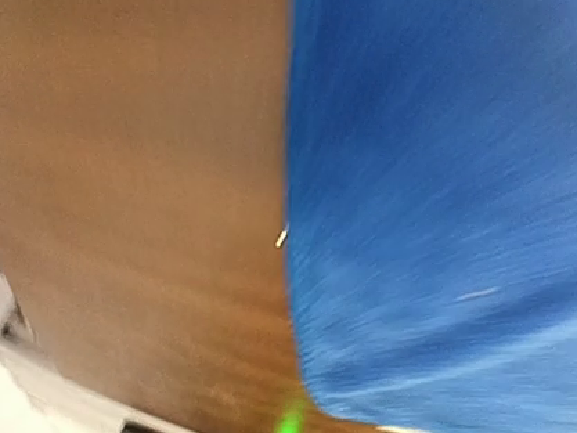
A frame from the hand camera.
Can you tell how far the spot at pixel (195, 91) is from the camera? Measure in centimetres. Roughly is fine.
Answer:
I'd say 12 centimetres.
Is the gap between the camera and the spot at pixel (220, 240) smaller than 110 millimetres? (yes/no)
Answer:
No
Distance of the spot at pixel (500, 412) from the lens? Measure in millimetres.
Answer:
Maybe 149 millimetres.
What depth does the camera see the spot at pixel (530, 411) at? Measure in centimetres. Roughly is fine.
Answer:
Looks like 14 centimetres.
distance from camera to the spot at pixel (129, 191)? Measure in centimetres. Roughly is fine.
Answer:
About 15 centimetres.
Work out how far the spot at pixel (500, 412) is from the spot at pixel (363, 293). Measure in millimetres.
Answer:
About 75 millimetres apart.
